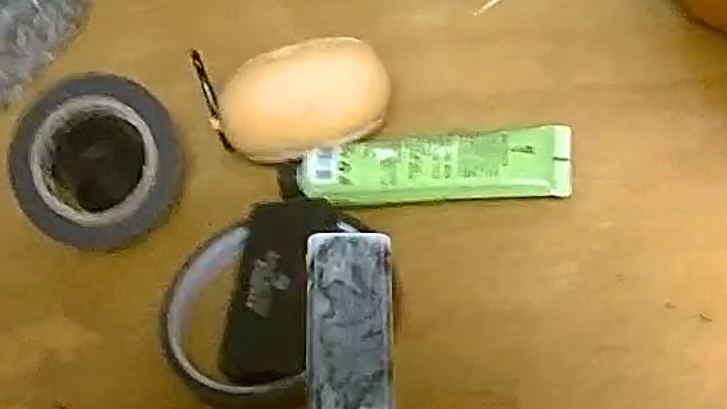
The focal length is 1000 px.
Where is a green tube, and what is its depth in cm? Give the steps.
Pixel: (503, 163)
Edge pixels: (299, 173), (570, 160)
Apparent size = √((570 − 299)² + (173 − 160)²) = 271 px
Actual size ≈ 10.2 cm
Depth = focal length × actual size / apparent size = 1000 × 10.2 / 271 = 37.6 cm
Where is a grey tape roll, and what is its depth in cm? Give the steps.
Pixel: (98, 151)
Edge pixels: (34, 225), (158, 101)
Apparent size = √((158 − 34)² + (225 − 101)²) = 175 px
Actual size ≈ 7.2 cm
Depth = focal length × actual size / apparent size = 1000 × 7.2 / 175 = 41.1 cm
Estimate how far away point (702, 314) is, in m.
0.32
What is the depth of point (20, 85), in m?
0.52
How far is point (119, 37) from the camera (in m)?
0.52
